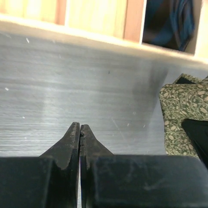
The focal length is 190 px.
How far from the camera would you say point (102, 168) is?
=> Close to 3 cm.
point (59, 53) further than 10 cm from cam
Answer yes or no.
=> Yes.
Point (164, 60) closer than point (86, 57)? Answer yes or no.
=> No.
Measure point (102, 168) to point (59, 53), straight line.
=> They're about 26 cm apart.
Work out how far point (24, 114) is from the camera's viewpoint.
=> Point (24, 114) sits about 25 cm away.
